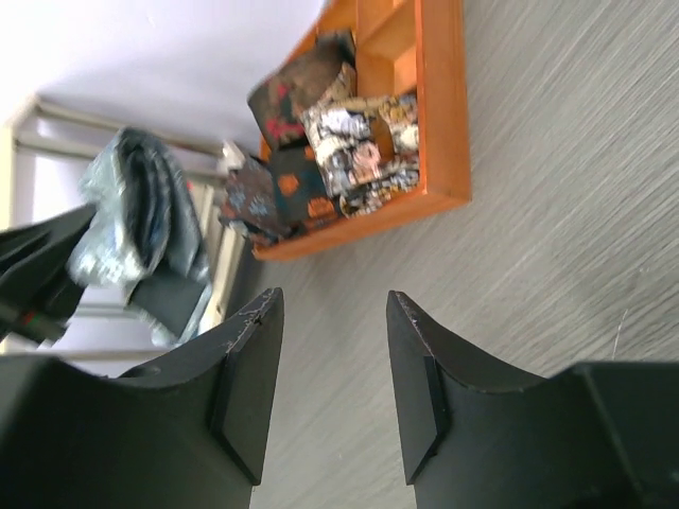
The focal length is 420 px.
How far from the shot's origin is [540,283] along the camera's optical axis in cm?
26.1

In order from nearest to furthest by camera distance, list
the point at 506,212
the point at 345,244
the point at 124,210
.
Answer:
the point at 124,210 → the point at 506,212 → the point at 345,244

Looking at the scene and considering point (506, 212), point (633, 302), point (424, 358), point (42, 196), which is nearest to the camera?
point (424, 358)

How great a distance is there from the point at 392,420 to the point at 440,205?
194 mm

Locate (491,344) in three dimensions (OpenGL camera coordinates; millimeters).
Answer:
(105, -63, -288)

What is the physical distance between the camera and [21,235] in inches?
11.13

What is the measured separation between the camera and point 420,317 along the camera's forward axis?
0.118 meters

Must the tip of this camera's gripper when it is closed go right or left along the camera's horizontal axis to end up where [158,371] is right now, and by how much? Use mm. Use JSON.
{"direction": "left", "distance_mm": 31}

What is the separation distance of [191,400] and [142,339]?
0.932m

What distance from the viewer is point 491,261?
0.969 feet

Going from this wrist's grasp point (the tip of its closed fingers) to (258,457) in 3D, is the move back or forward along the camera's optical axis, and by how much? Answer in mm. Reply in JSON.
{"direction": "back", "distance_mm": 36}

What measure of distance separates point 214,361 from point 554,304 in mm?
230

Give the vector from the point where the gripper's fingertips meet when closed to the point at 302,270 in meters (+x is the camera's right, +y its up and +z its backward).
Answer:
(-0.047, -0.004, -0.399)

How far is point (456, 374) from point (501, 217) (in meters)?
0.239

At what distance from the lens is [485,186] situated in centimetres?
30.7

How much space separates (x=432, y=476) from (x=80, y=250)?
268 millimetres

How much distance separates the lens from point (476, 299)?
0.303 metres

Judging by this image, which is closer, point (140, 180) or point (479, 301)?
point (140, 180)

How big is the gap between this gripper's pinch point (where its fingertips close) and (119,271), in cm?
17.3

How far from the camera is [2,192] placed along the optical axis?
18.54 inches

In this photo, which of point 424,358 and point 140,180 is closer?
point 424,358

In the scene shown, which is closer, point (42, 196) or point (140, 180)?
point (140, 180)

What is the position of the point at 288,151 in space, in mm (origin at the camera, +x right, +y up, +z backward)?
(-49, 95, -384)

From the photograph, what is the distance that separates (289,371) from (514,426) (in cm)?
53.0

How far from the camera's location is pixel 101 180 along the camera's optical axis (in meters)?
0.269

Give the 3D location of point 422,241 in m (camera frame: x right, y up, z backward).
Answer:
(0.070, 0.011, -0.359)

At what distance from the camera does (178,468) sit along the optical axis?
6.3 cm
